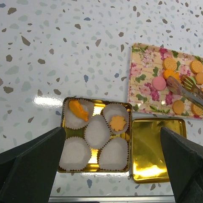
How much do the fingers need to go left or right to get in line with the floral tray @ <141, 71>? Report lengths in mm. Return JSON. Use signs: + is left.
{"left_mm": -73}

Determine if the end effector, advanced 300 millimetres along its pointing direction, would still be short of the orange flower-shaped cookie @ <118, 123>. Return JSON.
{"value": false}

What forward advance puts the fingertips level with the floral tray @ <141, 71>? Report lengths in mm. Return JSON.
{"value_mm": 323}

